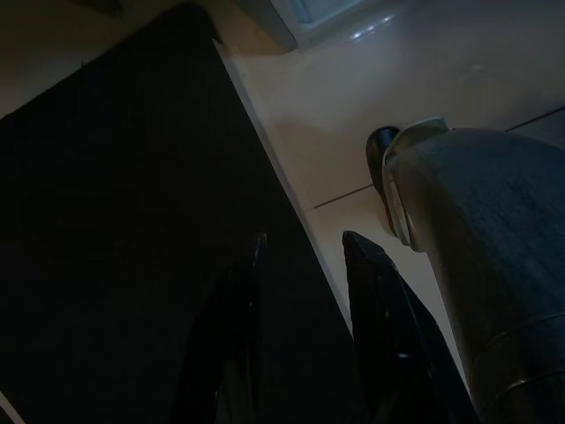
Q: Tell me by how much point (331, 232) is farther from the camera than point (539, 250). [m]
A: Around 0.520 m.
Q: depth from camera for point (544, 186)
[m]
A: Around 0.107 m.
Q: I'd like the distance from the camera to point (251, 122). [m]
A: Around 0.586 m.
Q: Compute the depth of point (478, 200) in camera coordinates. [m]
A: Around 0.117 m.
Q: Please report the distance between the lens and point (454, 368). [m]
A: Around 0.063 m.
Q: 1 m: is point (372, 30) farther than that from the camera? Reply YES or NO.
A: NO.
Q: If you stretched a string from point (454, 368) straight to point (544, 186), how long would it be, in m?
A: Around 0.073 m.
